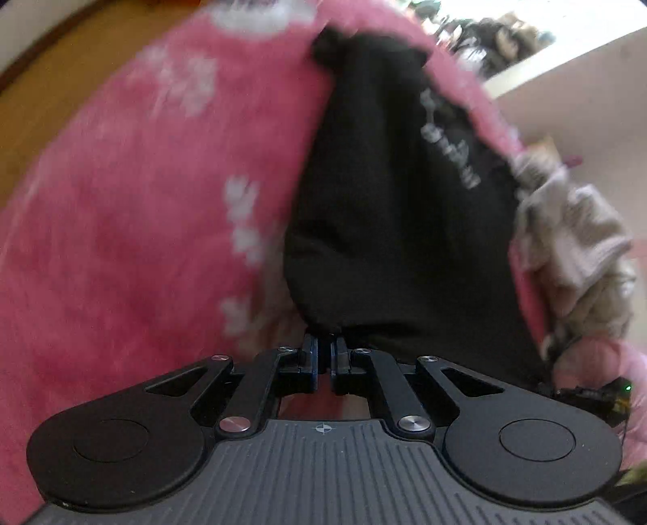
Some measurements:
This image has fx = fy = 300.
<question>Which one is more distant from the lens: the spot at 548,444 or the spot at 560,118?</question>
<answer>The spot at 560,118.</answer>
<question>From the camera's viewpoint, is the spot at 453,45 closer in than the spot at 384,488? True or false?</question>
<answer>False.</answer>
<question>The spot at 354,431: more than 10 centimetres from the lens or not? True or false?</question>
<answer>False.</answer>
<question>Out of the spot at 454,48 and the spot at 453,446, which one is the farther away?</question>
<answer>The spot at 454,48.</answer>
